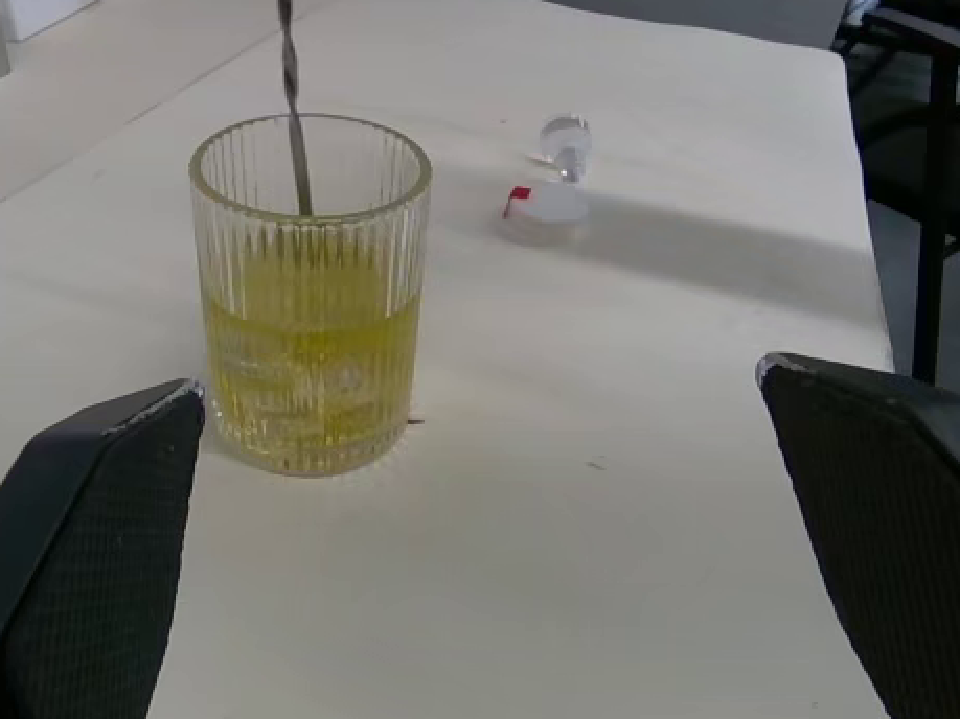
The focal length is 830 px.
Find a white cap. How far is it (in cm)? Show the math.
Location: (544, 214)
Edges: (505, 213), (588, 213)
Apparent size = 588 - 505 = 83 px
True size ≈ 4.0 cm
Depth = focal length × true size / apparent size = 830 × 4.0 / 83 = 40.0 cm
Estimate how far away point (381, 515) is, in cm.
25.3
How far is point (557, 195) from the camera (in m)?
0.407
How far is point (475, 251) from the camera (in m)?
0.377
